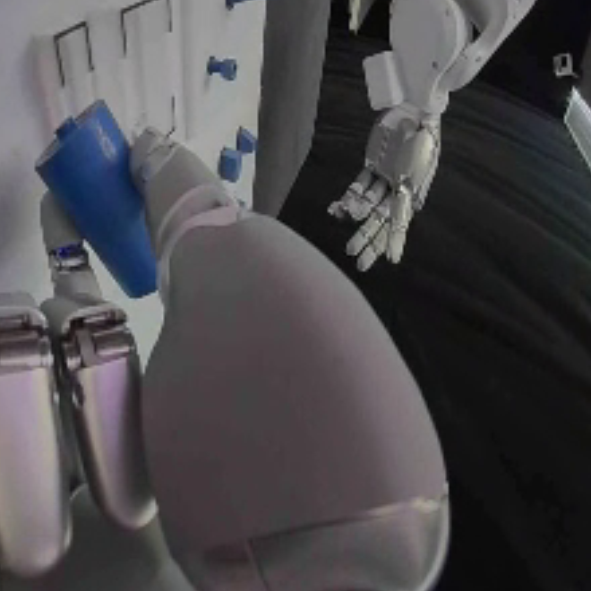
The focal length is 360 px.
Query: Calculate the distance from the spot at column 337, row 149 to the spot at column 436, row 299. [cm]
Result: 69.7
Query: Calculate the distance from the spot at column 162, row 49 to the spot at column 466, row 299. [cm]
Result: 117.9
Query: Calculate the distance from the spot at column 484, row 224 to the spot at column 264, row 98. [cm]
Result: 130.7
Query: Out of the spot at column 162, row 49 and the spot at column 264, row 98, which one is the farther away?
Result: spot at column 264, row 98
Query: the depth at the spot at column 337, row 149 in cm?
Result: 153.9
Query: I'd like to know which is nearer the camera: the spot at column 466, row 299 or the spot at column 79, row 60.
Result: spot at column 79, row 60
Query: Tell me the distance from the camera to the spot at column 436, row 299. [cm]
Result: 114.0
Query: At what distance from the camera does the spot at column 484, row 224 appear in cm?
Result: 143.2
